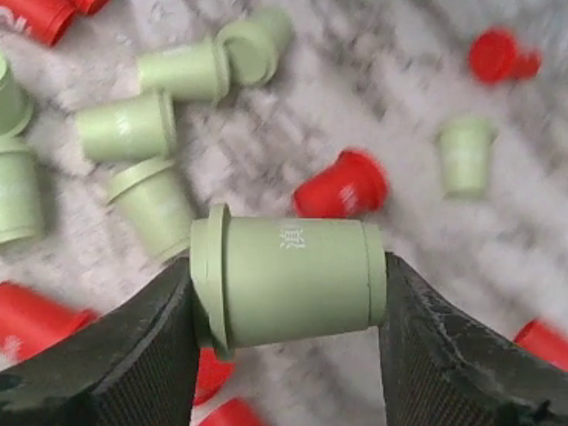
How far does the spot at pixel (353, 308) lie from the point of view of this shot?
(A) 13.0 cm
(B) 59.1 cm
(C) 125.7 cm
(D) 27.8 cm
(A) 13.0 cm
does the camera sit more than 52 cm from the spot at pixel (259, 159)
(A) No
(B) Yes
(A) No
Tell me the distance from the camera to the spot at pixel (340, 183).
(A) 30.3 cm
(B) 18.5 cm
(C) 11.3 cm
(A) 30.3 cm
Tell me the distance from the viewpoint to the spot at pixel (56, 269).
(A) 27.1 cm
(B) 5.7 cm
(C) 12.5 cm
(D) 2.6 cm
(A) 27.1 cm
So how far away from us is the spot at pixel (379, 416) in this picture?
(A) 6.4 cm
(B) 29.6 cm
(C) 17.8 cm
(D) 10.7 cm
(B) 29.6 cm
How far is the spot at pixel (340, 183) away from the spot at pixel (379, 416)?
(A) 22.5 cm
(B) 11.6 cm
(C) 6.0 cm
(B) 11.6 cm
